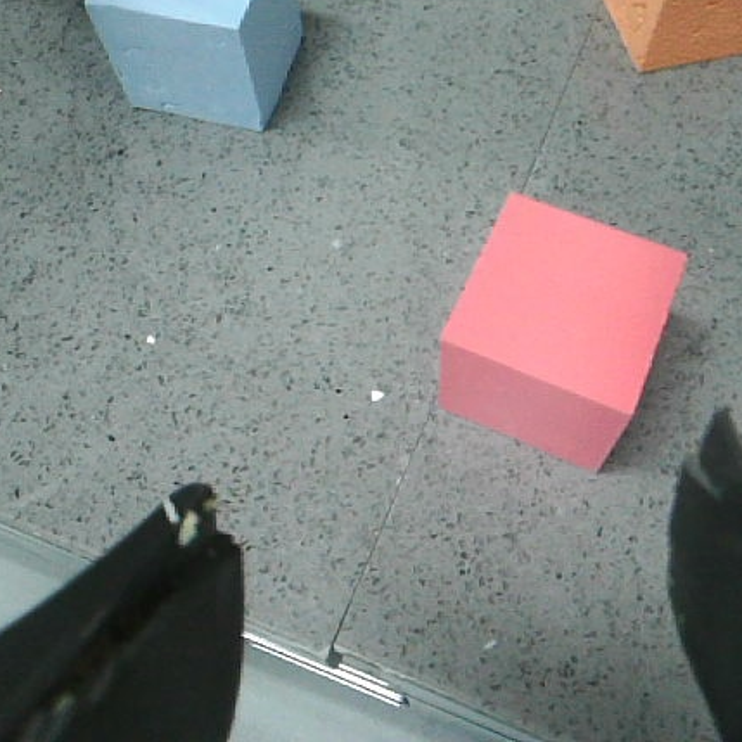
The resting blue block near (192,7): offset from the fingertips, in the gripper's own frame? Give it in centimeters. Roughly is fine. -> 9 cm left, then 6 cm up, then 24 cm forward
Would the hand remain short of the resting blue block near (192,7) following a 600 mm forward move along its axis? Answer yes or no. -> no
